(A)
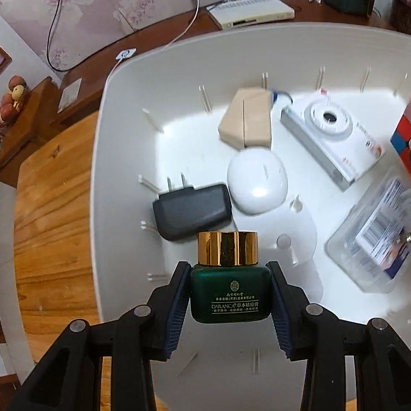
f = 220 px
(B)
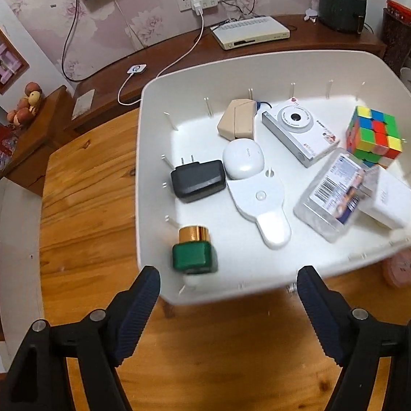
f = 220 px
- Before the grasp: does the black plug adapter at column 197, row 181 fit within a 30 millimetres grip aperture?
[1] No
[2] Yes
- 1
